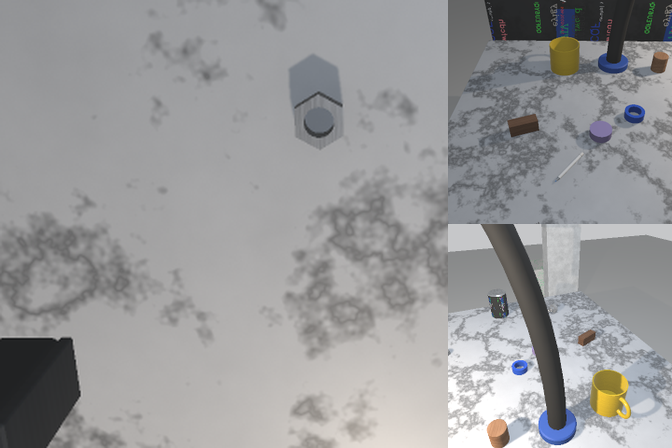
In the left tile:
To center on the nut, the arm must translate left.
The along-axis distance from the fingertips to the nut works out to 23.7cm.
